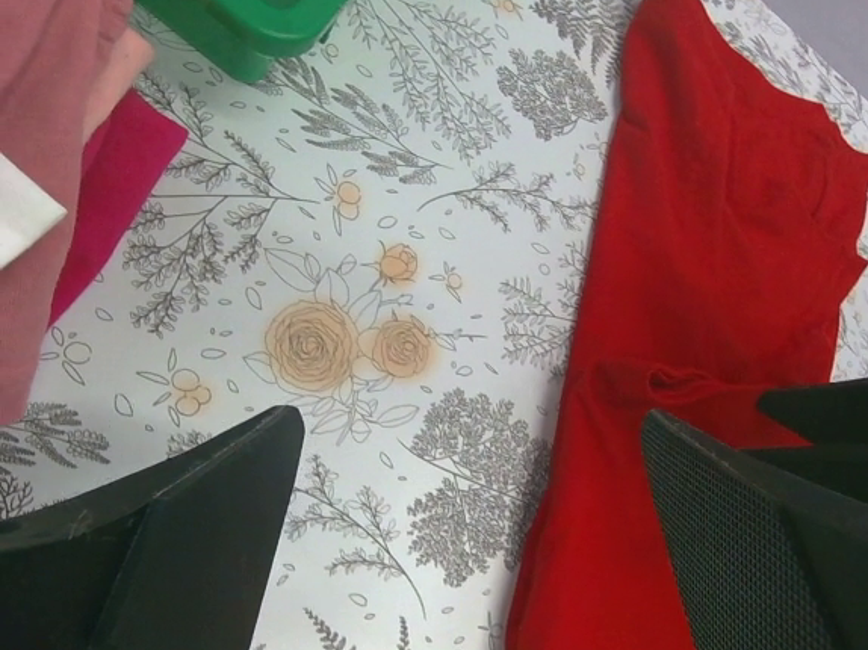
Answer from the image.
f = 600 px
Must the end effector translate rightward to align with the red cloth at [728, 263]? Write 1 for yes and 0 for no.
1
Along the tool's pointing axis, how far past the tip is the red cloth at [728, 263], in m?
Something like 0.205 m.
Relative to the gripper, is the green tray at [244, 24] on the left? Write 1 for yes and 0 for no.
1
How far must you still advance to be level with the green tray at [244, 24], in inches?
I'd say 4.9 in.
